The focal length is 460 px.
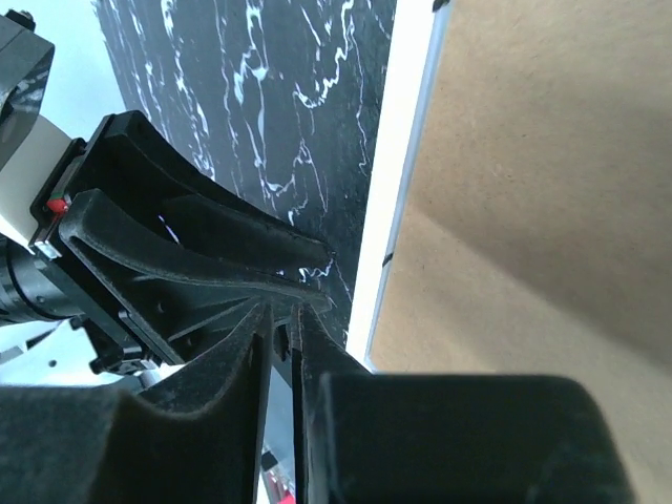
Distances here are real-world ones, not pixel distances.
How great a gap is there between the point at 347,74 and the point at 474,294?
10.2 cm

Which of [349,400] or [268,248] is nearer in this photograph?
[349,400]

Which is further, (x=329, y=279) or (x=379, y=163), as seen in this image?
(x=329, y=279)

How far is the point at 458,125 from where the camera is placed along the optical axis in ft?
0.471

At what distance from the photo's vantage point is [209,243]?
0.228 metres

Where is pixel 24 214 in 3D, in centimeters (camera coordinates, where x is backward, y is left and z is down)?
(-16.6, 12.0, -1.4)

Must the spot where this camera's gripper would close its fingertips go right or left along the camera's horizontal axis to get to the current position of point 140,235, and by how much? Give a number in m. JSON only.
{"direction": "left", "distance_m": 0.060}

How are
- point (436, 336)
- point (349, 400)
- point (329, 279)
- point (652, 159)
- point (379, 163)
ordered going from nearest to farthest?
point (349, 400), point (652, 159), point (379, 163), point (436, 336), point (329, 279)

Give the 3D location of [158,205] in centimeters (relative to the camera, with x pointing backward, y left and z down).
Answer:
(-21.2, 8.5, -2.2)

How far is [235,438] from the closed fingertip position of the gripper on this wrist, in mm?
69

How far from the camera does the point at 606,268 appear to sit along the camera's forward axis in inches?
4.89

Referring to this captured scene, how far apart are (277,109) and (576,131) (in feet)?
0.555

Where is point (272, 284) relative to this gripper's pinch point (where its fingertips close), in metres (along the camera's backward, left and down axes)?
(-0.057, 0.010, -0.005)

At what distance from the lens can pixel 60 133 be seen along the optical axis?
0.617 feet

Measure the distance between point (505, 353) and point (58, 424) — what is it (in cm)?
16.6

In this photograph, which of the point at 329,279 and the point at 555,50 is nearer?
the point at 555,50

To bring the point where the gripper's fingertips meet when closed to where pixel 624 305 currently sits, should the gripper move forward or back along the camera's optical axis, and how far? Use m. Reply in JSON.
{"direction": "back", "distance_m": 0.023}

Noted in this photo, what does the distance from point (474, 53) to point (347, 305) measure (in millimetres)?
178

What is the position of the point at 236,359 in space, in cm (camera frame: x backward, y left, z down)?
(-9.2, 2.0, 2.2)

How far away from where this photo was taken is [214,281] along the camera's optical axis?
19.2 centimetres

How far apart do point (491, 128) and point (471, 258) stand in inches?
1.92

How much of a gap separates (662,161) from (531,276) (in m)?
0.053

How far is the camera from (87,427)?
1.27 inches

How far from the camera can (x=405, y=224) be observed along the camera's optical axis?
0.186 m

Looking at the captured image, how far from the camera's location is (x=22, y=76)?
0.142m

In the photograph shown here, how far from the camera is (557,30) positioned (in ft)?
0.356

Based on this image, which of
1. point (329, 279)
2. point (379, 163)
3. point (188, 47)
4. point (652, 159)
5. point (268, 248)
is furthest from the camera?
point (188, 47)
